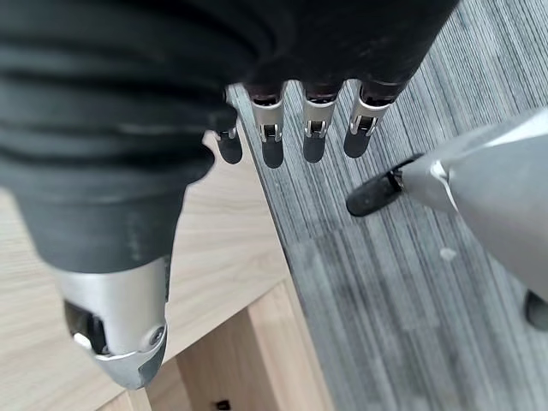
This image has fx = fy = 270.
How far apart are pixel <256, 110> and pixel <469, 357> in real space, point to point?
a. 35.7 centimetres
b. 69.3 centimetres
b.
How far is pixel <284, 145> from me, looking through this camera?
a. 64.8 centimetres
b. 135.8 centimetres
a.
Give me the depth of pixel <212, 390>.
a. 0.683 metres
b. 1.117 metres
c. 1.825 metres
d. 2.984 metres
a.
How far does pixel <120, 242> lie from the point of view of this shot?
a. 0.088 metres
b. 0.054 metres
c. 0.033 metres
b.
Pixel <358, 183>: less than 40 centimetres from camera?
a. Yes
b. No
b.
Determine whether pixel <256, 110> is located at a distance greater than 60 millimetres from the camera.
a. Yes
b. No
a.
